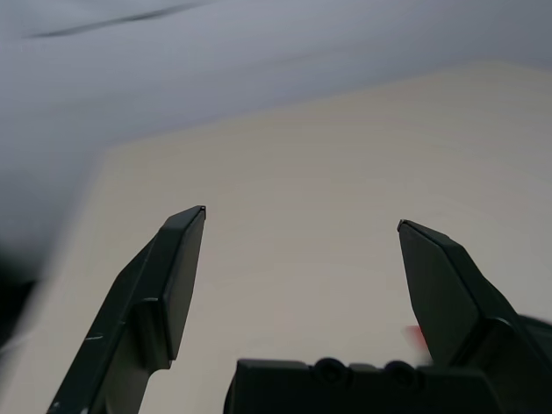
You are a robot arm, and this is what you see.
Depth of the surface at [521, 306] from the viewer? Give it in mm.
Close to 300 mm.
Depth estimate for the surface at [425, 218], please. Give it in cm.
Maybe 40.6 cm.
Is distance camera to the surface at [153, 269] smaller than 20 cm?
yes
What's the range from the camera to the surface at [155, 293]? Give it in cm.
Roughly 7.8 cm from the viewpoint.
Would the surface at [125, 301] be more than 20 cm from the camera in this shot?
no
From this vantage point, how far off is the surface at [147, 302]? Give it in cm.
The depth is 7.7 cm.
